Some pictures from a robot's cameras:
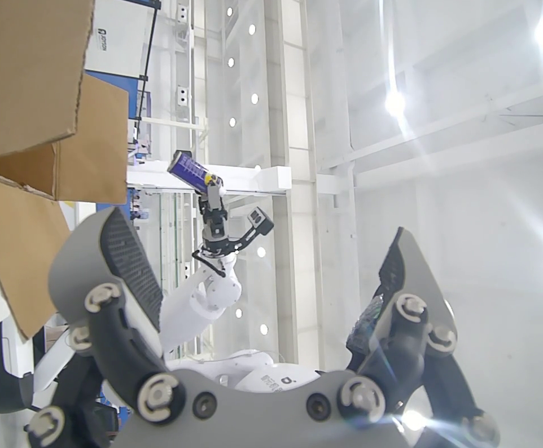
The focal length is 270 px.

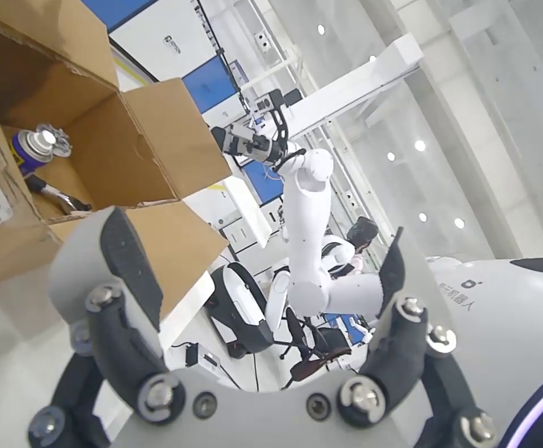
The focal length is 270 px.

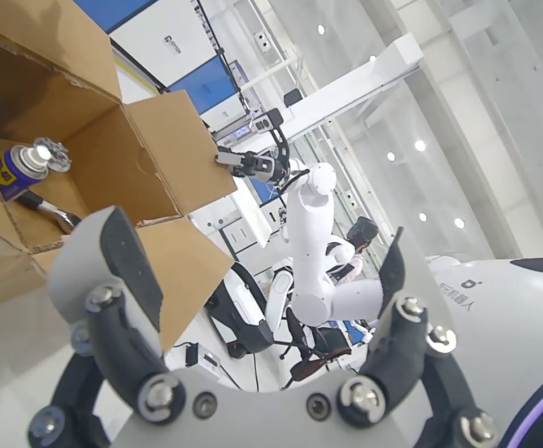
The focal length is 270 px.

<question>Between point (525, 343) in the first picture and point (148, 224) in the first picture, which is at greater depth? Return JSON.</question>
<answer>{"value": "point (148, 224) in the first picture"}</answer>
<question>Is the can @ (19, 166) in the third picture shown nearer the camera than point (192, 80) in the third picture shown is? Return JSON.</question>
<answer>{"value": true}</answer>
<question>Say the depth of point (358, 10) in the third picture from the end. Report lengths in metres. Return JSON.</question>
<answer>{"value_m": 3.86}</answer>
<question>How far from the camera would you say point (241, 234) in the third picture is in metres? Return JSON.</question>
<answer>{"value_m": 3.23}</answer>
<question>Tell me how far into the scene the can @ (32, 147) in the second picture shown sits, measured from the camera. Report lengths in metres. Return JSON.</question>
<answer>{"value_m": 0.30}</answer>
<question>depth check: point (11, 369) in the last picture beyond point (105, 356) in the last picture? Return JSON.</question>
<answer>{"value": true}</answer>
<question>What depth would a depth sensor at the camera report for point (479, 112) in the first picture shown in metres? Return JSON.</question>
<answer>{"value_m": 2.82}</answer>
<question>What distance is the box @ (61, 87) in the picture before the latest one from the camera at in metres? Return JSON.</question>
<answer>{"value_m": 0.37}</answer>
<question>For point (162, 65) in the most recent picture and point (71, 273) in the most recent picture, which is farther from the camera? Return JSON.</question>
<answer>{"value": "point (162, 65) in the most recent picture"}</answer>
